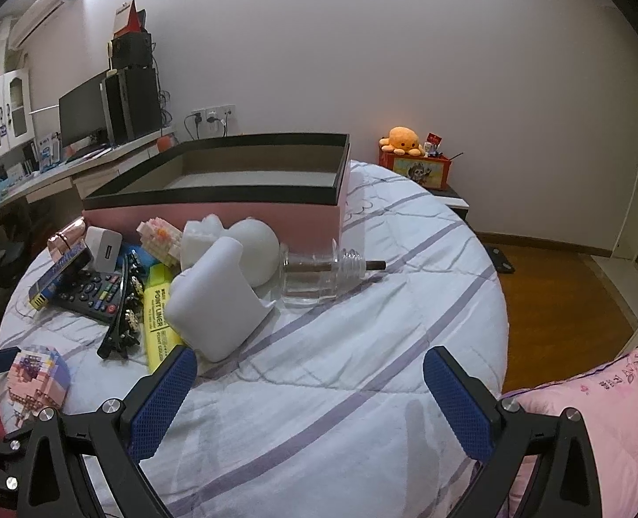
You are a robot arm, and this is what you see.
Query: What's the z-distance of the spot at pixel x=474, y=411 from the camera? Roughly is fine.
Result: 6 centimetres
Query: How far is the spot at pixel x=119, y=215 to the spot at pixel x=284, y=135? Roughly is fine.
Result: 26 centimetres
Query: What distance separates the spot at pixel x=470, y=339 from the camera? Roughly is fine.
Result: 14 centimetres
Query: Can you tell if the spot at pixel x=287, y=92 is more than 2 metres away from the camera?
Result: no
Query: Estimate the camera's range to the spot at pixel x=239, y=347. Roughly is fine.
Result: 14 centimetres
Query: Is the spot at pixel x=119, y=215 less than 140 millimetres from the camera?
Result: no
